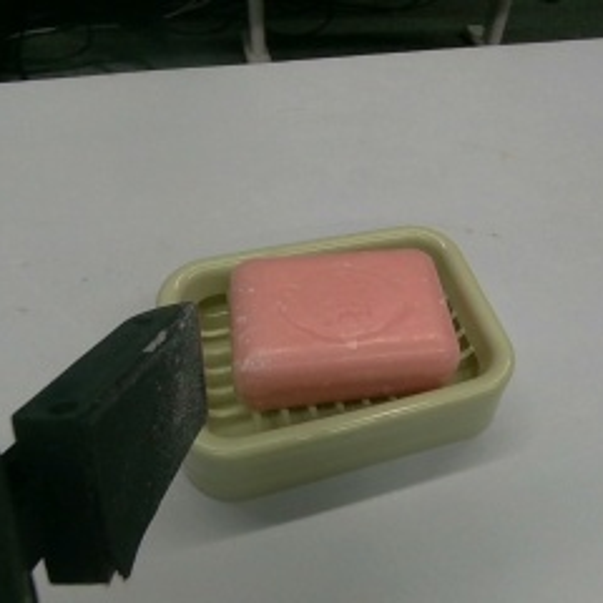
What's the actual width across the pink soap at (342, 332), in centimeters?
Answer:
5.2 cm.
Find the depth of the pale yellow soap dish at (267, 450). I need it in centimeters.
Answer:
17.0 cm.
longest dimension the pink soap at (342, 332)
I need it in centimeters.
Answer:
7.4 cm.
Based on this photo, what's the distance between the pink soap at (342, 332) and the pale yellow soap dish at (267, 450), in centimeters?
Answer:
4.4 cm.
Estimate the camera's range to the pink soap at (342, 332). I need it in centimeters.
Answer:
18.1 cm.
